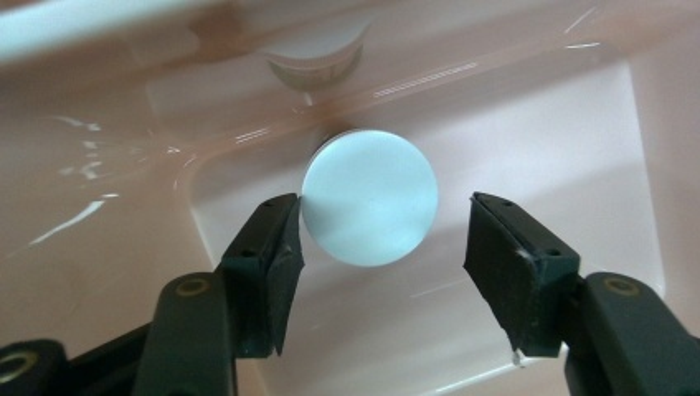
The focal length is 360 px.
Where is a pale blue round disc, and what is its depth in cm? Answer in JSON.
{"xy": [370, 185], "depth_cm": 10.5}
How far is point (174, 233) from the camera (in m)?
0.15
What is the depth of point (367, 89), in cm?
15.1
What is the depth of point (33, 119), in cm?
14.0
